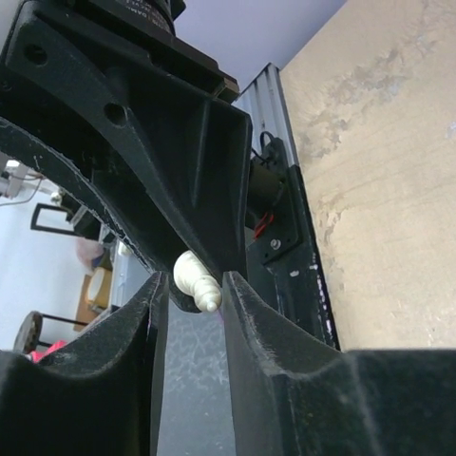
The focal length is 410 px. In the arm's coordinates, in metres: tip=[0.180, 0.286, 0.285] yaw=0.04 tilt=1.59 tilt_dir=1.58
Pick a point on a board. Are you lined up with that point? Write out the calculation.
Board: pixel (439, 95)
Spot straight below the gripper: (206, 281)
Error right in the image ≈ 0.059 m
Error up in the image ≈ 0.296 m
Image right, in the arm's axes = (cos(yaw), sin(yaw)) = (cos(0.04), sin(0.04)) = (0.999, 0.040)
Image up, in the arm's axes = (-sin(yaw), cos(yaw)) = (-0.040, 0.999)
Move = error right × image right + error up × image up = 0.059 × (0.999, 0.040) + 0.296 × (-0.040, 0.999) = (0.047, 0.298) m
Target = tip + move = (0.180, 0.286) + (0.047, 0.298) = (0.227, 0.584) m
Distance to move = √(0.047² + 0.298²) = 0.302 m
Lined up (within 0.02 m)? 0.302 ≥ 0.02, so no
